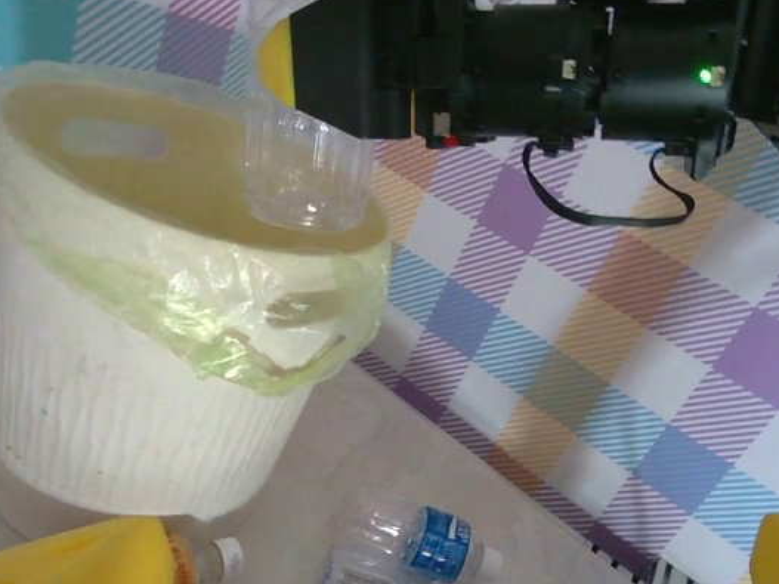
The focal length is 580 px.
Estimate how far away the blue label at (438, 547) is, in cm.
51.5
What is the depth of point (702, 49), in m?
0.23
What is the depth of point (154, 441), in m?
0.38
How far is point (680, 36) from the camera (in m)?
0.23
